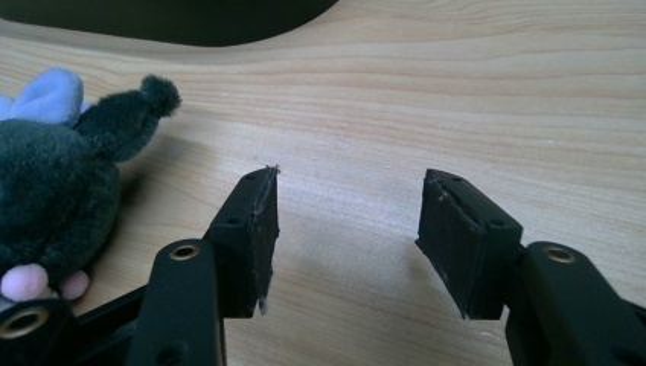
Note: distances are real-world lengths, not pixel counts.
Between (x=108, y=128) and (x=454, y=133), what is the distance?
132mm

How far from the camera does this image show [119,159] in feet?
0.39

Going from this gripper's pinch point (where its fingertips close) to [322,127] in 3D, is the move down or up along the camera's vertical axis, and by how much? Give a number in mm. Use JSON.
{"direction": "up", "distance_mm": 31}

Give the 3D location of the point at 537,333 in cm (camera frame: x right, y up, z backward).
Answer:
(4.1, -2.9, -6.3)

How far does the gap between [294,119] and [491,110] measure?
3.37 inches

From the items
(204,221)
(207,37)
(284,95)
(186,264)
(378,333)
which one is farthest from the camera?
(207,37)

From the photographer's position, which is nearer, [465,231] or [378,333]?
[465,231]

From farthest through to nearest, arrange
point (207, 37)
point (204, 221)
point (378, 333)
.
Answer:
1. point (207, 37)
2. point (204, 221)
3. point (378, 333)

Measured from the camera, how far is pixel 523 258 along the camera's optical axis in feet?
0.23

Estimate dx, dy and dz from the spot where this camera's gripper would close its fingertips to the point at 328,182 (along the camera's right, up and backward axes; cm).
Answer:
(-0.6, 0.7, -2.1)

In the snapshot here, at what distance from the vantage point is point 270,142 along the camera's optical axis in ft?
0.48

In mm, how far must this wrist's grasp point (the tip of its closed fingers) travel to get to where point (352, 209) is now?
14

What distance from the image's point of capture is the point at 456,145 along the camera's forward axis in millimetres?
135

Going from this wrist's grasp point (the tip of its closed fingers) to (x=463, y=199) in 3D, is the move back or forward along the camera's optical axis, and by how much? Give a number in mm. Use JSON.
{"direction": "back", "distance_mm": 32}

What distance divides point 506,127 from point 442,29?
6.7 cm

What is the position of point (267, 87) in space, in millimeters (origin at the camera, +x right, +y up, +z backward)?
(-27, 47, -164)

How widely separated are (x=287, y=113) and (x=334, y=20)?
0.229ft

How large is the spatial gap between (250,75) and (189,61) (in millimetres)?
40

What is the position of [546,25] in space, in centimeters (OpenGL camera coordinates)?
(11.1, 7.8, -16.3)

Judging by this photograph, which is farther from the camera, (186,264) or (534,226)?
(534,226)

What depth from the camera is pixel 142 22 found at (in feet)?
0.60

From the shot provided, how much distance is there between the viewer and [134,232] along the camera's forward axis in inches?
5.22

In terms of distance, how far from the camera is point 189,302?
54 millimetres

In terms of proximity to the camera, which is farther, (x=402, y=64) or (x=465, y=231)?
(x=402, y=64)

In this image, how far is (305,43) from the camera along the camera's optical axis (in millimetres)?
177

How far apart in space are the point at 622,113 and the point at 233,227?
15.7 centimetres

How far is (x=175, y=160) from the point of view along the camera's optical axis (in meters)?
0.15
